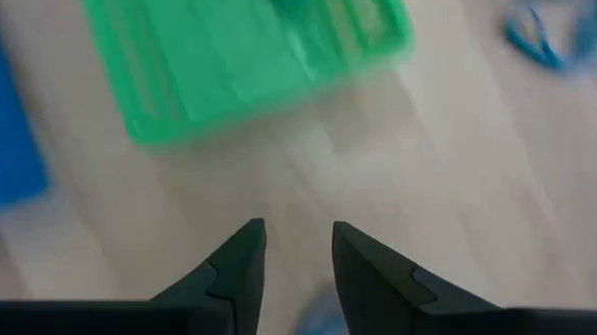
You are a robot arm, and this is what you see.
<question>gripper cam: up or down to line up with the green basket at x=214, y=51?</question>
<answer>up</answer>
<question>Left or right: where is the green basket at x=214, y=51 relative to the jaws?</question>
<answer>left</answer>
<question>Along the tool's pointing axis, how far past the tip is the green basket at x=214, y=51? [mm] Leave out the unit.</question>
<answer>96</answer>
